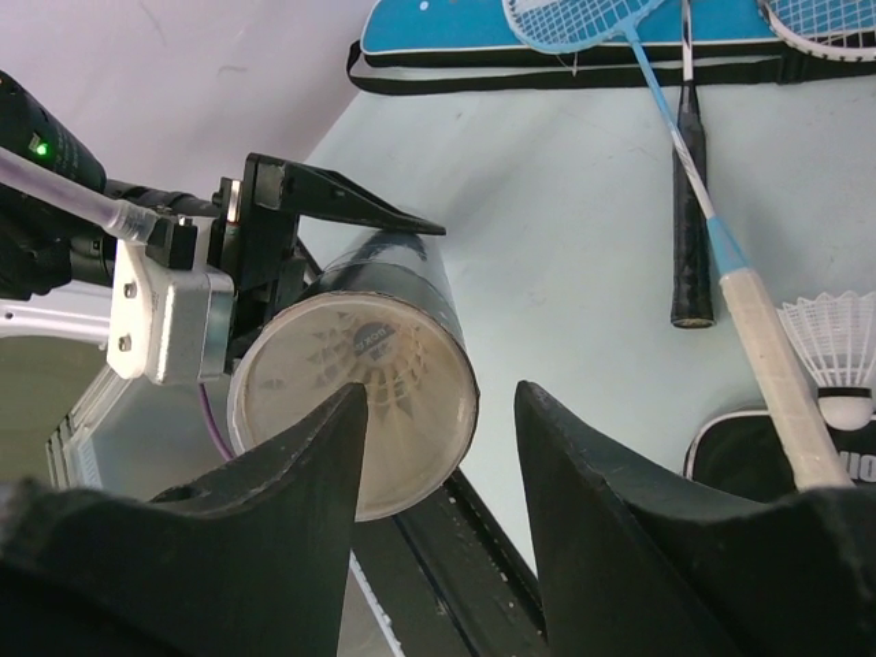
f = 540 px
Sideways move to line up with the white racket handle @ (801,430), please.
219 mm to the right

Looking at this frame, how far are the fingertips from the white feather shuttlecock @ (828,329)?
~285 mm

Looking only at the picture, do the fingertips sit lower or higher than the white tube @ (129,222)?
lower

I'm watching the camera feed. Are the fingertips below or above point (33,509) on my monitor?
above

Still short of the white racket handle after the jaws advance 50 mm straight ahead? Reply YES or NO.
YES

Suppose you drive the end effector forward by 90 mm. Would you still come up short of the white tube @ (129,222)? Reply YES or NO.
NO

